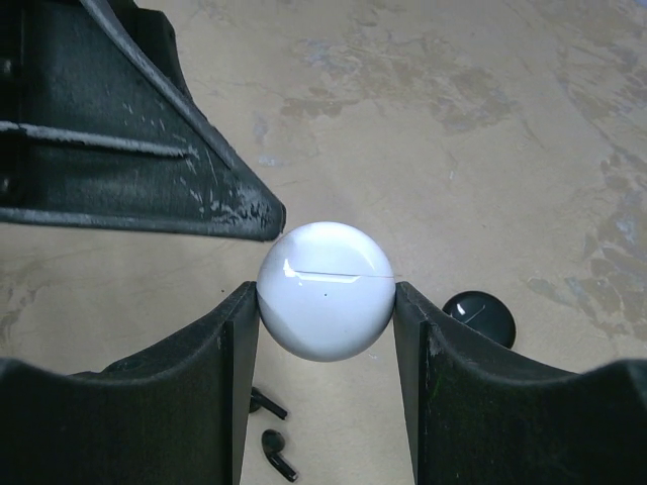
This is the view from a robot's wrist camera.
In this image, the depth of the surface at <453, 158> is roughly 13.6 in.
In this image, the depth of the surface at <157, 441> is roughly 2.5 in.
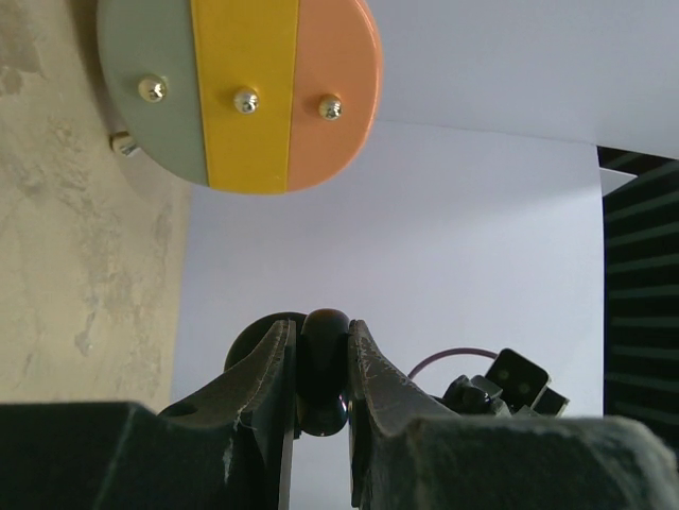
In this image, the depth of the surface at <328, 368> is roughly 5.4 in.
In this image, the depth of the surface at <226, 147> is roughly 15.5 in.
